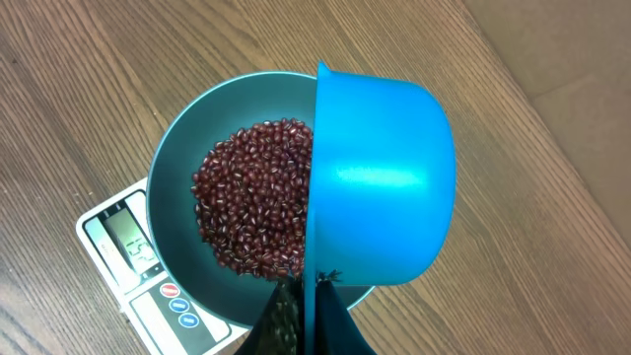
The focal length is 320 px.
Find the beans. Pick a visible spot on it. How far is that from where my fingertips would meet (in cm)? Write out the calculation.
Where the fingertips would meet: at (312, 293), depth ≈ 9.5 cm
Beans: at (257, 207), depth ≈ 23.9 cm
Forward = object depth - fingertip depth = 23.9 - 9.5 = 14.4 cm
Right of the fingertips ≈ -4.1 cm
Down from the fingertips ≈ -1.1 cm
Straight-line distance = √(forward² + right² + down²) = √(14.4² + (-4.1)² + (-1.1)²) = 15.0 cm
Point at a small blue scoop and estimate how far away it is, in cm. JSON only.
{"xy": [380, 187], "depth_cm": 10.1}
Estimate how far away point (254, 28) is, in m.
0.325
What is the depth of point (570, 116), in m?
0.362
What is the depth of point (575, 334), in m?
0.350
